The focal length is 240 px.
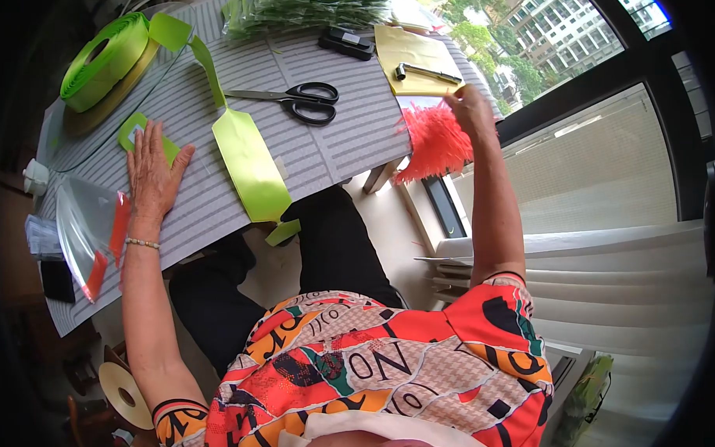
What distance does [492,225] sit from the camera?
0.30m

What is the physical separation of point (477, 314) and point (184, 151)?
16.85 inches

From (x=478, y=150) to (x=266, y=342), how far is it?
41.9 centimetres

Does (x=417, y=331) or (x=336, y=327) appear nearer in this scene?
(x=417, y=331)

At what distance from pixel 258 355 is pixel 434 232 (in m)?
1.06

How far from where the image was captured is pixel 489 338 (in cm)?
19.7

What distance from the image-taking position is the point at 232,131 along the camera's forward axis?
28.7 centimetres

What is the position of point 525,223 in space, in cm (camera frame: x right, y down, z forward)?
(492.5, 0.4, 579.2)

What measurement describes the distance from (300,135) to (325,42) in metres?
0.22

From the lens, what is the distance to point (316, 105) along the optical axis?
1.104 feet

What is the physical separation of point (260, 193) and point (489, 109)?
37.6 cm

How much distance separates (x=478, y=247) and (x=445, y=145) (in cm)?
19.6

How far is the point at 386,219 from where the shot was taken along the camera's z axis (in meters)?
1.21

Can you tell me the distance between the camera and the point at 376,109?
0.37m

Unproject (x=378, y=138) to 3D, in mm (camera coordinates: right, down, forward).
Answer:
(34, -135, 366)

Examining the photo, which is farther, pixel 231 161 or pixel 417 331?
pixel 231 161

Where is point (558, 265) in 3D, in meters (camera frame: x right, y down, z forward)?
(0.520, 0.111, 0.452)

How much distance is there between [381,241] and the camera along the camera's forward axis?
3.899ft

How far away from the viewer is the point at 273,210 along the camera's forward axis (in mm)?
320

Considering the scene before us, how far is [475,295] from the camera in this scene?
26.1cm
